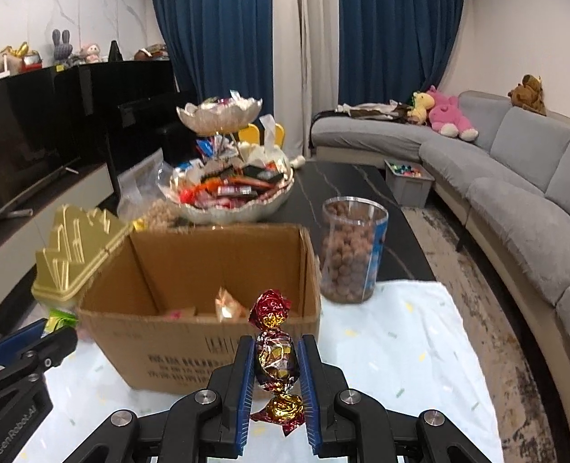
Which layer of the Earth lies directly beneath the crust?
The mantle

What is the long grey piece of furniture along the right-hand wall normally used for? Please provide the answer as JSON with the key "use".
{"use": "sitting or lounging"}

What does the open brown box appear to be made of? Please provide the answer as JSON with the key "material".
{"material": "cardboard"}

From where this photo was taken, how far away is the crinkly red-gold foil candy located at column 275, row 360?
10.1 cm

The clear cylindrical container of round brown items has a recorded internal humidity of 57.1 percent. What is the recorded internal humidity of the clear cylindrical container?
The recorded internal humidity of the container is 57.1 percent.

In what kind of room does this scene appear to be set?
A living room

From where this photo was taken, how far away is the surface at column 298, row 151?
258.6 cm

